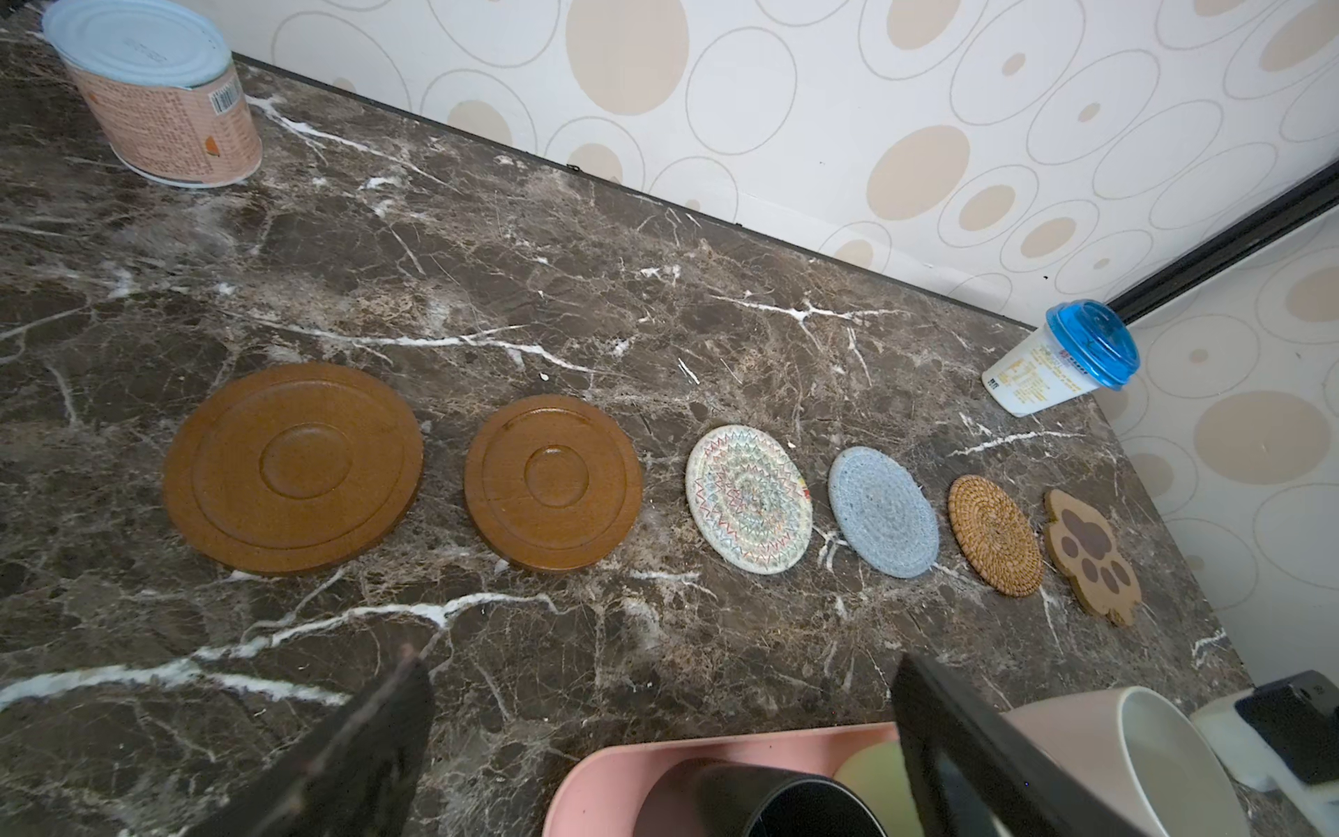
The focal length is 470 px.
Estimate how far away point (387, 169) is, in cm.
36.4
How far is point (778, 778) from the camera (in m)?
0.183
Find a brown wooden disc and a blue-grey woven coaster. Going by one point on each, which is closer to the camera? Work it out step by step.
Brown wooden disc: at (295, 457), depth ≈ 24.4 cm
Blue-grey woven coaster: at (881, 507), depth ≈ 39.1 cm
Comparison: 24.4 < 39.1
Closer: brown wooden disc
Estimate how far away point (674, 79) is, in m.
0.427
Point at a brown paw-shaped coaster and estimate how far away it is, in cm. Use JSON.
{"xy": [1081, 538], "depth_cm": 47.6}
